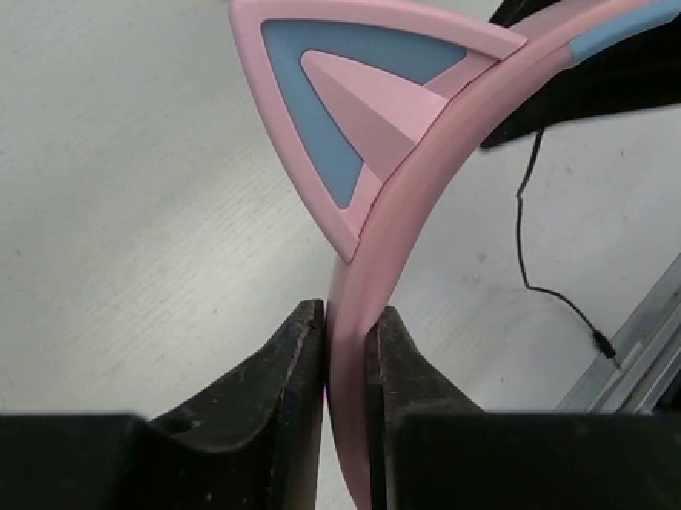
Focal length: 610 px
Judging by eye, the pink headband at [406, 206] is 12 centimetres from the camera.
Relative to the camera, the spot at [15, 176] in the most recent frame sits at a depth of 35 centimetres.
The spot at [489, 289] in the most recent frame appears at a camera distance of 40 centimetres.
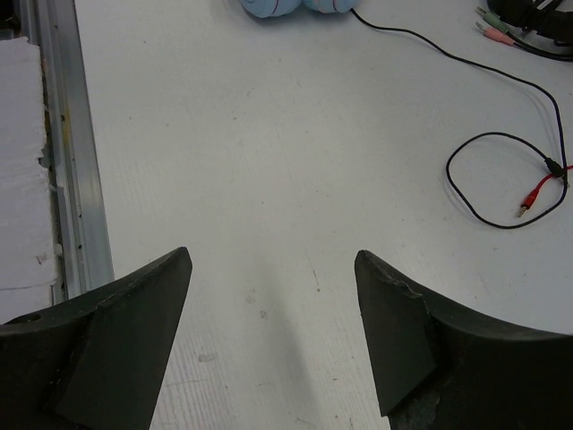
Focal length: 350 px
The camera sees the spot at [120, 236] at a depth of 29 centimetres.
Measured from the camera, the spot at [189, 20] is 40 centimetres away.
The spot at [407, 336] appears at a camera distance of 9 centimetres.
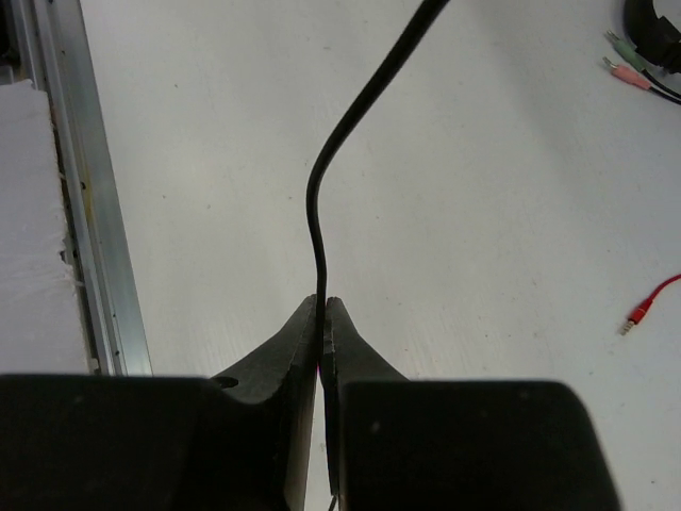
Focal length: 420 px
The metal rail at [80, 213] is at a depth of 34 centimetres.
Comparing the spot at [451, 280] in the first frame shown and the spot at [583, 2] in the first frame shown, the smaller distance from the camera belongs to the spot at [583, 2] in the first frame shown.
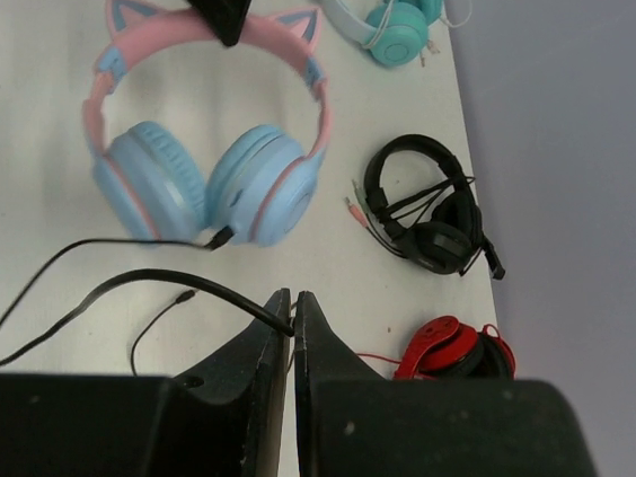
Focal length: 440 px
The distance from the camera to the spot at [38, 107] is 40 centimetres.
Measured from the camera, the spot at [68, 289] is 39 centimetres away.
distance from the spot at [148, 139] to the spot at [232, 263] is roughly 22 centimetres
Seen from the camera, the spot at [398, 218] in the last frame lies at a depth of 59 centimetres.
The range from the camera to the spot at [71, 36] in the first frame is 37 centimetres.
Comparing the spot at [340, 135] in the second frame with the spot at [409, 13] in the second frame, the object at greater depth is the spot at [409, 13] in the second frame.
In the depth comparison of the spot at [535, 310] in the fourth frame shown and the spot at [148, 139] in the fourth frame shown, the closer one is the spot at [148, 139] in the fourth frame shown.
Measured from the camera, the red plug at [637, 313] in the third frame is 31 centimetres away.
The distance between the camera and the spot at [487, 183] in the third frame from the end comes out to 33 centimetres.
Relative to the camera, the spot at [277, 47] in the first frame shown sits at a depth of 11 centimetres.
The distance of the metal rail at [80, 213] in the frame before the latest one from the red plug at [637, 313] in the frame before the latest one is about 45 centimetres.
